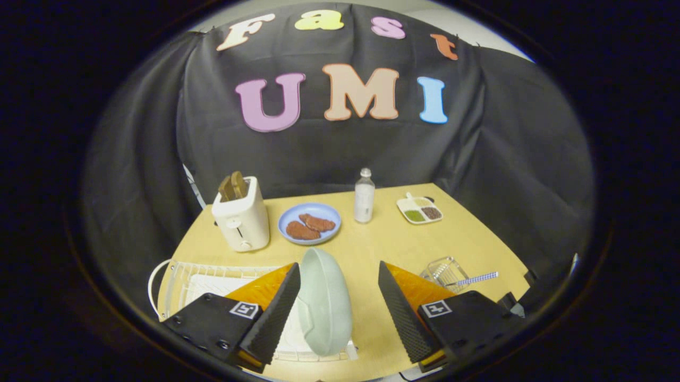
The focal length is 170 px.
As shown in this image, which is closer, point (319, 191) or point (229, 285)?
point (229, 285)

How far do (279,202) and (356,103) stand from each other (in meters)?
0.614

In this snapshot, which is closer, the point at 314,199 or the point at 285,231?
the point at 285,231

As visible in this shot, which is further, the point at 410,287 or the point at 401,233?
the point at 401,233

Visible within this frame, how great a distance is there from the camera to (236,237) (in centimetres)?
40.3

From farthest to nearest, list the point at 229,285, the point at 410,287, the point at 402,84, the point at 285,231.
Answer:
the point at 402,84 > the point at 285,231 > the point at 229,285 > the point at 410,287

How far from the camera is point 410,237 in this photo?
512mm

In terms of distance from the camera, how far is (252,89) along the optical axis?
521mm

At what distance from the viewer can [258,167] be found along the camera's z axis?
29.92 inches

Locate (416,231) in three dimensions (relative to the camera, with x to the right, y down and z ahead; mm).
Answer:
(243, 127, 534)

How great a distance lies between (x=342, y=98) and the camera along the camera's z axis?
0.645m

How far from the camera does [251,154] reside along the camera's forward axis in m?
0.712

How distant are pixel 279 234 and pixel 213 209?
24.0 cm

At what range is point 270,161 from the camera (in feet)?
2.495

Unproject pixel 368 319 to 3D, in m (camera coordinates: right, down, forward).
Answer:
(0.053, 0.294, 0.279)

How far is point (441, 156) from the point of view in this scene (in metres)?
0.842

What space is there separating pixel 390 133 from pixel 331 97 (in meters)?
0.347

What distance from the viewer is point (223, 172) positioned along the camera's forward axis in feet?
2.364

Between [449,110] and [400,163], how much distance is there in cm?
48.7

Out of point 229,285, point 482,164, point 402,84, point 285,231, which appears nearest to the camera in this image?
point 229,285

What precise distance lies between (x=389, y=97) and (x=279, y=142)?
57.0 cm

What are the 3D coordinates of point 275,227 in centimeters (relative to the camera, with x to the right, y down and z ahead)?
(-23.8, 11.8, 56.5)

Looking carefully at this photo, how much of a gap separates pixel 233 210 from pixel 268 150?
1.516 ft
